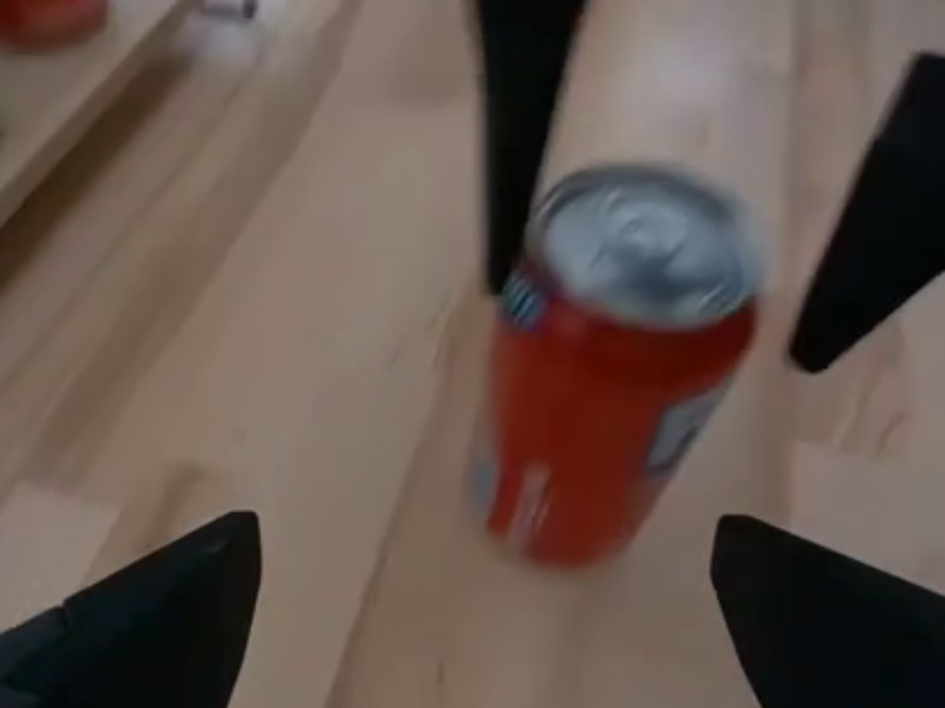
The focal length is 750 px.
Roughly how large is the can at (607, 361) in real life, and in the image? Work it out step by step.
Actual size ≈ 12.8 cm
Endpoints: (527, 557), (685, 173)
Size in the image = √((685 - 527)² + (557 - 173)²) = 415 px
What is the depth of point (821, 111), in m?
0.42
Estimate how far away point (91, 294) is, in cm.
32.4
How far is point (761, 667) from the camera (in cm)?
9.5
